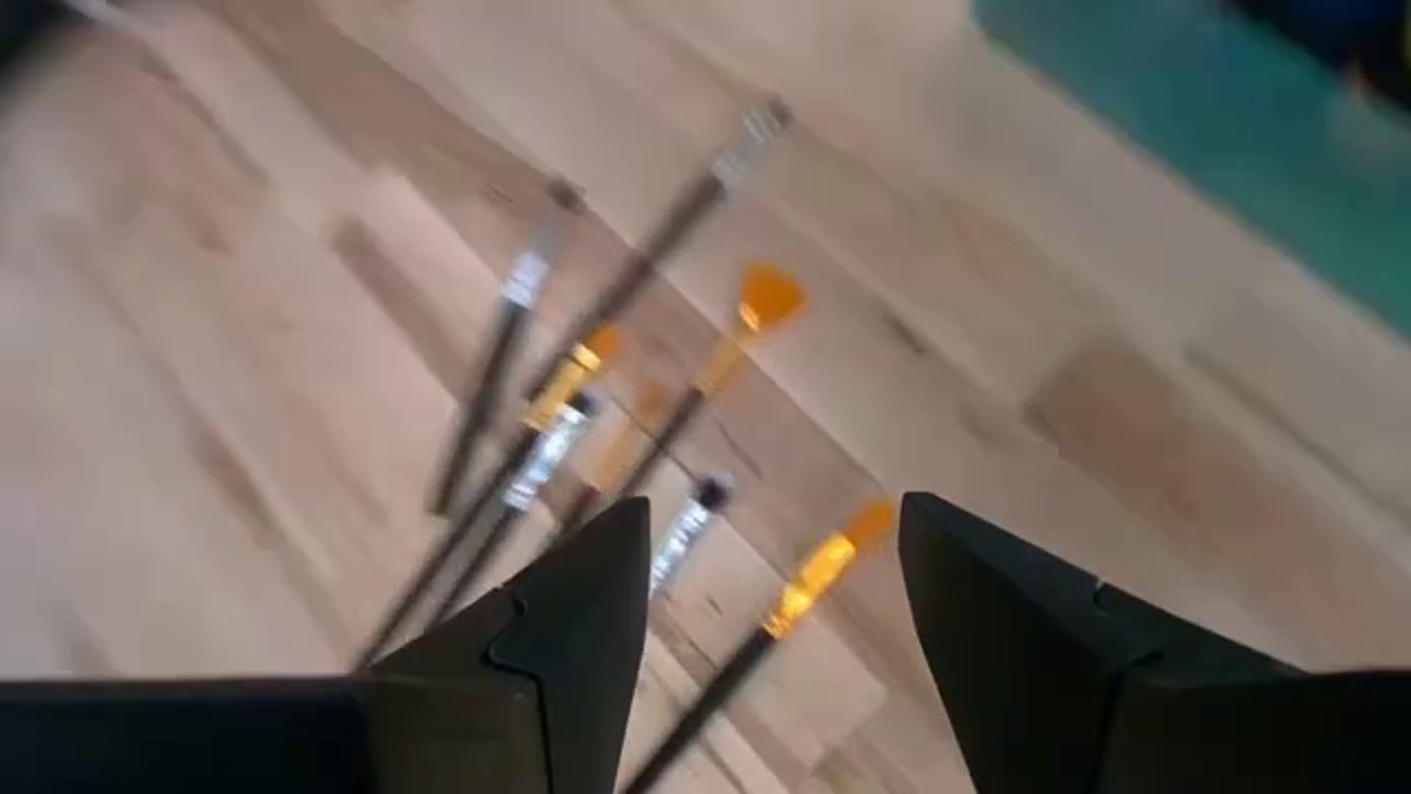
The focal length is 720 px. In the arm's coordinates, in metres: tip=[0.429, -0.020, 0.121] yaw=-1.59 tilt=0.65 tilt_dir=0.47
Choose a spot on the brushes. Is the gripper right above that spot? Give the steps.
Brushes: at (647, 413)
Going straight down, the gripper lands at: (885, 533)
Gap right in the image ≈ -0.078 m
Gap up in the image ≈ 0.041 m
Image right, in the arm's axes = (cos(yaw), sin(yaw)) = (cos(-1.59), sin(-1.59)) = (-0.019, -1.000)
Image up, in the arm's axes = (-sin(yaw), cos(yaw)) = (1.000, -0.019)
Move = gap right × image right + gap up × image up = -0.078 × (-0.019, -1.000) + 0.041 × (1.000, -0.019) = (0.042, 0.077) m
Target = tip + move = (0.429, -0.020) + (0.042, 0.077) = (0.471, 0.057) m
Distance to move = √(0.042² + 0.077²) = 0.088 m
Lined up (within 0.02 m)? 0.088 ≥ 0.02, so no
